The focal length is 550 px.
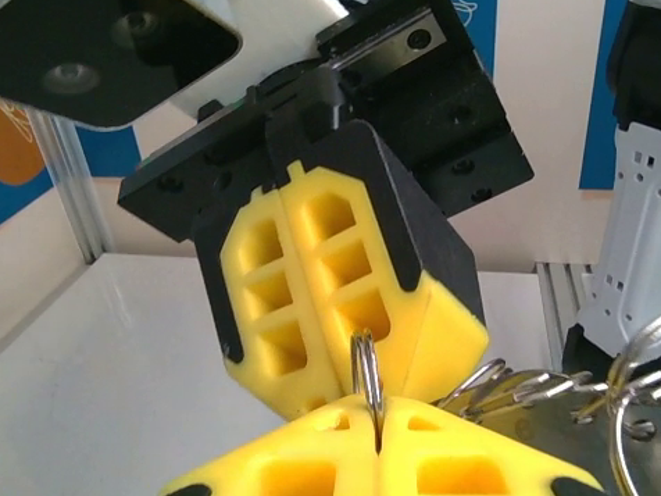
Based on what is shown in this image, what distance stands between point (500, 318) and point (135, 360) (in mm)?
471

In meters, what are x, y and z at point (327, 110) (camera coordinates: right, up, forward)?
(-0.001, 0.031, 0.123)

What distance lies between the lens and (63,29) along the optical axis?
9.5cm

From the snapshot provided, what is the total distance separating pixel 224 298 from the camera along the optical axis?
0.416 feet

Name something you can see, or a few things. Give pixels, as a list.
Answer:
- keyring (370,367)

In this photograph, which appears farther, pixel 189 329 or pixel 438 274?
pixel 189 329

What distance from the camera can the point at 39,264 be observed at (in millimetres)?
868

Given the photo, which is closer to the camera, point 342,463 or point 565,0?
point 342,463

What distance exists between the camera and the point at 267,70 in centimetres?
15.1

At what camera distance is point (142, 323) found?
30.63 inches

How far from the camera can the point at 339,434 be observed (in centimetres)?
7.8

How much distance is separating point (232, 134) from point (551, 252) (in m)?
0.737

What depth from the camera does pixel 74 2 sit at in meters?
0.090

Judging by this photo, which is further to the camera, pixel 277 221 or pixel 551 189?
pixel 551 189

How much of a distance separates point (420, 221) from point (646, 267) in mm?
350

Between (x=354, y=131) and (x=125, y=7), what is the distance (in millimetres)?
49

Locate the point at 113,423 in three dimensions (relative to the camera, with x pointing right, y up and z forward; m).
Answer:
(-0.240, -0.194, 0.634)

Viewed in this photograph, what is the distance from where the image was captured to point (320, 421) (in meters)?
0.082
